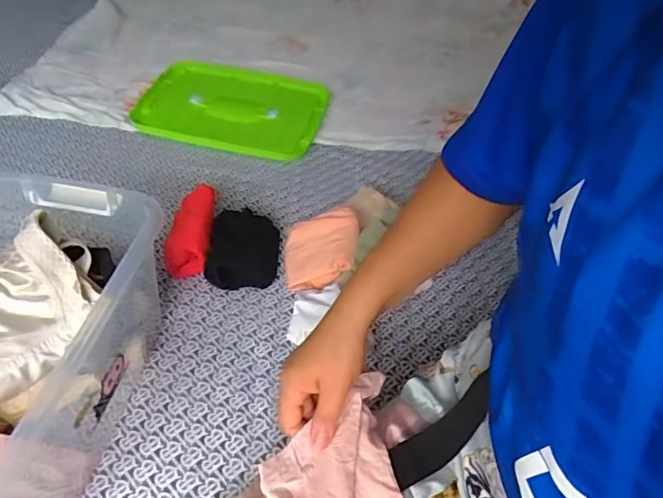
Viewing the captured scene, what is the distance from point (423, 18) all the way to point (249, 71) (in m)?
0.60

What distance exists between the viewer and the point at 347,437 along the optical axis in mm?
410

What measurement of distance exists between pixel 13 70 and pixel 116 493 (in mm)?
903

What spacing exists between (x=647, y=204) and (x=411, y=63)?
3.479 feet

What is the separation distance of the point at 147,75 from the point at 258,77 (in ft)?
0.86

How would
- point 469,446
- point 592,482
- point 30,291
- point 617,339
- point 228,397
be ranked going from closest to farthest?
point 617,339, point 592,482, point 469,446, point 30,291, point 228,397

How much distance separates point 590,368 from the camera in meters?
0.24

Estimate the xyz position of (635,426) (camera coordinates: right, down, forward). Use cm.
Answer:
(13.4, 7.8, 22.0)

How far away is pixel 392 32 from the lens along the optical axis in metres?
1.27

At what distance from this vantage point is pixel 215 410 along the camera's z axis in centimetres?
54.6

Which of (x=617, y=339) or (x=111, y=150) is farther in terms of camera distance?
(x=111, y=150)

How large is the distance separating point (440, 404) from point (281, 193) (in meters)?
0.48

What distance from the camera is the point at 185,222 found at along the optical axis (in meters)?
0.66

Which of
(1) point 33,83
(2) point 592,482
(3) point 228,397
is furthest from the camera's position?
(1) point 33,83

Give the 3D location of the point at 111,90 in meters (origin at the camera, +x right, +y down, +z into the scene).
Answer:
(-0.434, -0.313, 0.982)

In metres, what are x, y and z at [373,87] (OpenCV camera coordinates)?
(0.094, -0.358, 1.104)

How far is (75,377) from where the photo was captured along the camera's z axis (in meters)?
0.52

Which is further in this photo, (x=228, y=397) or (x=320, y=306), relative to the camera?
(x=320, y=306)

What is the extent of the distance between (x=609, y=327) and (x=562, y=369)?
0.127 ft

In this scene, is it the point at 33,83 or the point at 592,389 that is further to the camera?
the point at 33,83

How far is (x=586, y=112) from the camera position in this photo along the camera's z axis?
0.784ft

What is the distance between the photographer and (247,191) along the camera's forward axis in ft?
2.67

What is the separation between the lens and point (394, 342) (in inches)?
25.15
